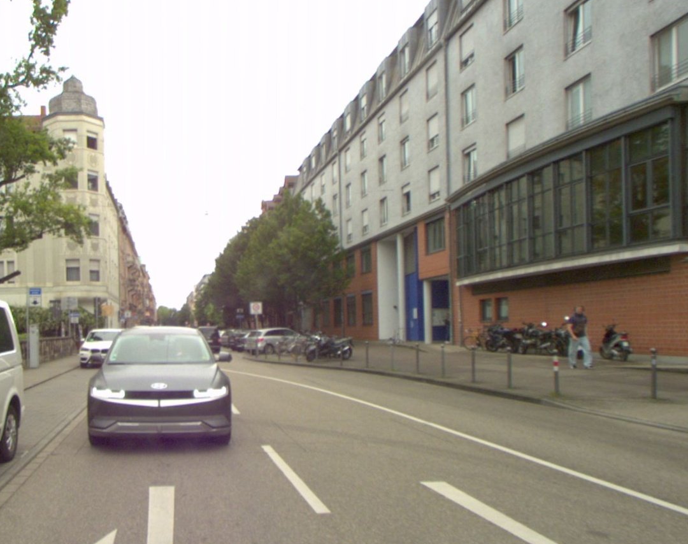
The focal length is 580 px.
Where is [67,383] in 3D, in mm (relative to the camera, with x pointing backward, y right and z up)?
(-15837, -8275, -3298)

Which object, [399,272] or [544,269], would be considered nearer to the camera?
[544,269]

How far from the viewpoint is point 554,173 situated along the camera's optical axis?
22.9 m

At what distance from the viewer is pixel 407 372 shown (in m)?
20.3

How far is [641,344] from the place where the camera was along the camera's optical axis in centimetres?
2078

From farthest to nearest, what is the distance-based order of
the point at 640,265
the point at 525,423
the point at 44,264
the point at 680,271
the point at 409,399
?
1. the point at 44,264
2. the point at 640,265
3. the point at 680,271
4. the point at 409,399
5. the point at 525,423

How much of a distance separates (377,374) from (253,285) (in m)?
35.7

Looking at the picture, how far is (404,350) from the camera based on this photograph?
3118 cm

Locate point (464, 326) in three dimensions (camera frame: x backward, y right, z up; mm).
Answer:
(-30895, 5316, -2738)

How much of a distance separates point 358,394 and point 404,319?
23.9 m

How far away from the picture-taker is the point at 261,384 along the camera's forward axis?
16796mm

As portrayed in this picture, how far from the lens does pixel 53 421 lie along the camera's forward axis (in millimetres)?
9239

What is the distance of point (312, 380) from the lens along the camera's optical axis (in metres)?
18.5

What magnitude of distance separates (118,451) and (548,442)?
6.21 m

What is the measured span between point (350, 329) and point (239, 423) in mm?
38049

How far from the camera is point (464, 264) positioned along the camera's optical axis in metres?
30.1

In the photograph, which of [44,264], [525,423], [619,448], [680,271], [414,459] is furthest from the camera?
[44,264]

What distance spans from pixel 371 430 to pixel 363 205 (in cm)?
3609

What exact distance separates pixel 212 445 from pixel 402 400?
7.70 meters

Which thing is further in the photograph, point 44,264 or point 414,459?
point 44,264

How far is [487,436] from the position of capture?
9667mm

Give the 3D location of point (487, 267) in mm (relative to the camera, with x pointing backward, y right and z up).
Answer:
(-27394, 5488, 74)

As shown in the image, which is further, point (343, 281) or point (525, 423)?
point (343, 281)
